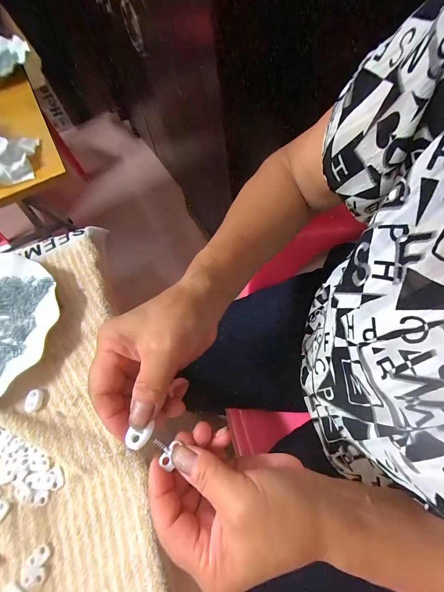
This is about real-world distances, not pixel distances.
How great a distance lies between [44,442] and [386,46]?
0.41 meters

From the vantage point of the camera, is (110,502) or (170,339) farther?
(110,502)

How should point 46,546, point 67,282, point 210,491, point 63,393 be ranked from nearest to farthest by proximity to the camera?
1. point 210,491
2. point 46,546
3. point 63,393
4. point 67,282

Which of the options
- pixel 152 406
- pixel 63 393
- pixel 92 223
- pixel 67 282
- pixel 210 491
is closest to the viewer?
pixel 210 491

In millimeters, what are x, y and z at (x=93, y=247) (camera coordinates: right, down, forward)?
(-173, -63, 371)

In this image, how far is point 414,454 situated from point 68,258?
1.348ft

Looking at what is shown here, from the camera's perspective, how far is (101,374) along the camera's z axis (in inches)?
7.00

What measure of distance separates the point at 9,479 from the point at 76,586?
0.11 m

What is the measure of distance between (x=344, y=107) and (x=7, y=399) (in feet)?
1.35

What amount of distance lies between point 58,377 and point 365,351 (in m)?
0.30

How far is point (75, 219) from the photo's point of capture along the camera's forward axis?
1.32 m

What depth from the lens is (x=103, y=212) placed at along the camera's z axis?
4.556 ft

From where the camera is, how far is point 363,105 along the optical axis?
19.9 cm

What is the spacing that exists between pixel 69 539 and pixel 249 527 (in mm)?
188

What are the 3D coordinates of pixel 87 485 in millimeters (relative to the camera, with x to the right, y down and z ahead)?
(-122, 174, 234)

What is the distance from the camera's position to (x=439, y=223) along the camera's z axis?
0.479 feet

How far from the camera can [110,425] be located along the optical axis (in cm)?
17.7

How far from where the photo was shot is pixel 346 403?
0.21m

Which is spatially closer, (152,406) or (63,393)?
(152,406)

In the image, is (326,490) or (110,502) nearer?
(326,490)

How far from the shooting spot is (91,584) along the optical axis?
0.662ft

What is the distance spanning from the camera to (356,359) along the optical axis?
7.34 inches

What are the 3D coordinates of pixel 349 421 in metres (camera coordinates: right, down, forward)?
(0.102, 0.102, 0.202)
